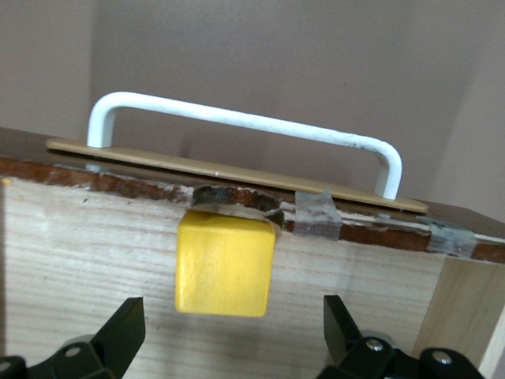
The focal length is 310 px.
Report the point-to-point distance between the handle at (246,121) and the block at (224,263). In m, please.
The distance is about 0.070 m.
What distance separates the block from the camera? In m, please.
About 0.150 m from the camera.
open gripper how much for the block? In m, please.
0.047 m, roughly.
